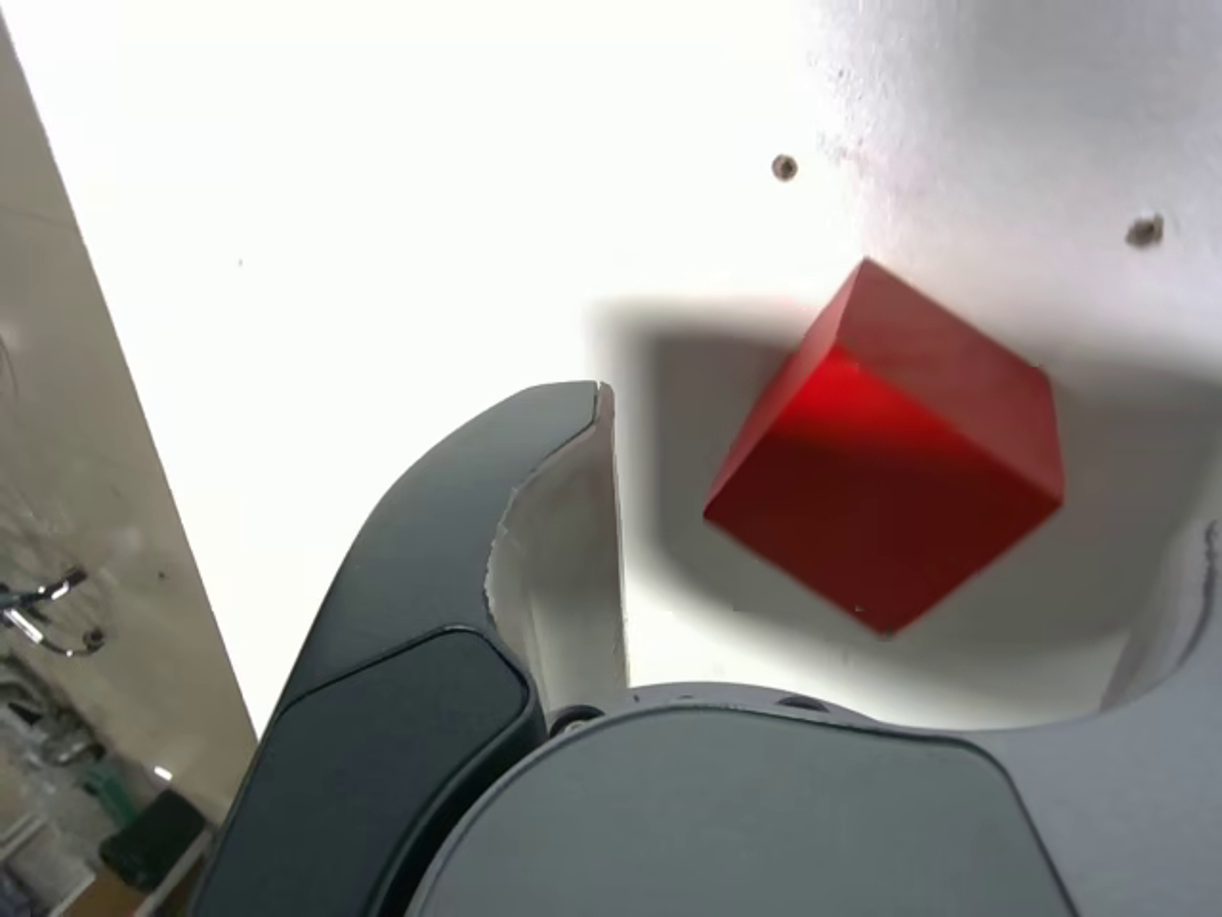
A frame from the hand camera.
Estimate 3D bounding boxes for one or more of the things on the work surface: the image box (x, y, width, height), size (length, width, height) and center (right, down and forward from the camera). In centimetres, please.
1. red cube: [705, 260, 359, 372], [4.2, 4.0, 4.3], [4.8, -0.5, 13.4] cm

